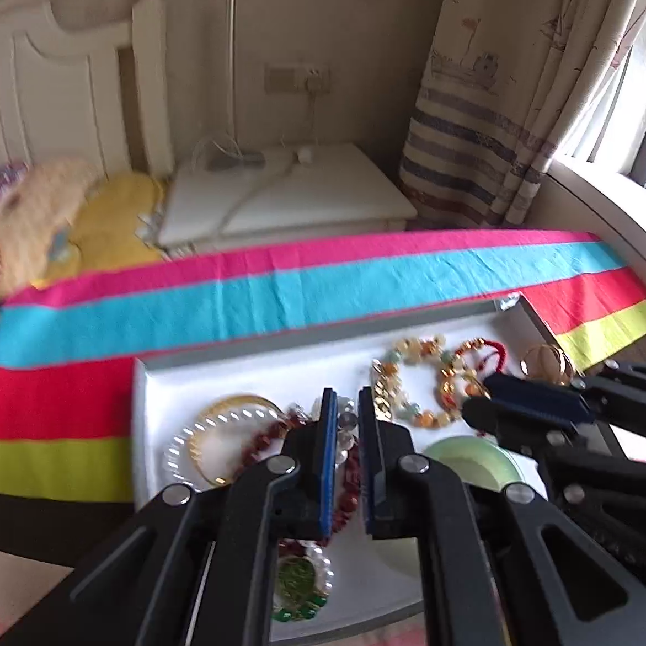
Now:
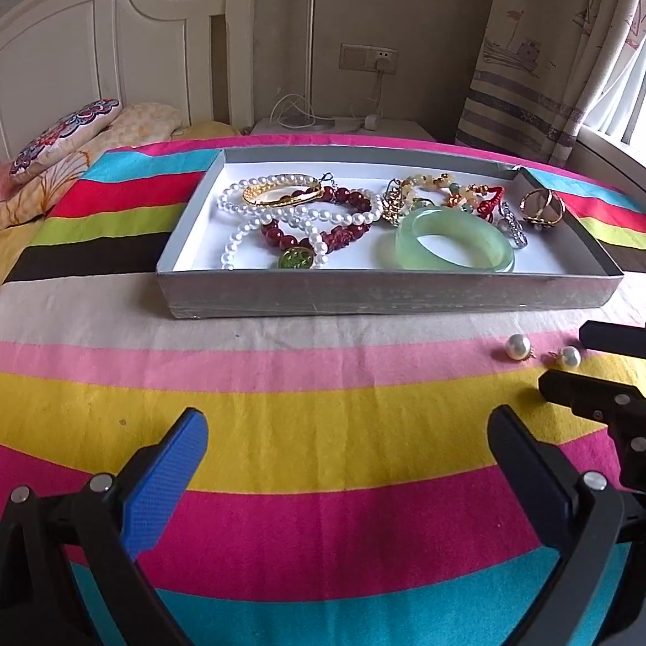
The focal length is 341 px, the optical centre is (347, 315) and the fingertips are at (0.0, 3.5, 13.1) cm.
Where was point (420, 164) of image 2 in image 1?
[401, 326]
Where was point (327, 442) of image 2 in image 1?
out of view
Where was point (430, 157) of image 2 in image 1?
[413, 316]
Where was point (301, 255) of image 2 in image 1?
[299, 568]
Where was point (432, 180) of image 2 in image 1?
[418, 346]
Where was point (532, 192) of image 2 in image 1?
[540, 349]
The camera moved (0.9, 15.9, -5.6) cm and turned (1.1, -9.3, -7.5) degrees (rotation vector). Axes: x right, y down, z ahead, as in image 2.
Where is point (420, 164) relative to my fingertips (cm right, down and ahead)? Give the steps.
Match in image 1: (401, 326)
Lens distortion: too large to triangulate
Depth: about 28.5 cm
Right of the camera: about 6.6 cm
Down from the camera: about -13.9 cm
From the fingertips = (right, down, depth) - fingertips = (6.6, -13.9, 28.5) - (0.0, 3.5, 13.1) = (6.6, -17.4, 15.4) cm
Would the fingertips close on that exact spot? no
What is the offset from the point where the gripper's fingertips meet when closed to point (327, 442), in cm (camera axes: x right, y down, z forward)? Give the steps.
Match in image 1: out of view, so can't triangulate
Depth: about 13.1 cm
Right of the camera: about -0.8 cm
Down from the camera: about 5.1 cm
From the fingertips = (right, down, depth) - fingertips = (-0.8, 5.1, 13.1) - (0.0, 3.5, 13.1) = (-0.8, 1.6, 0.0) cm
Would the fingertips close on that exact spot? maybe
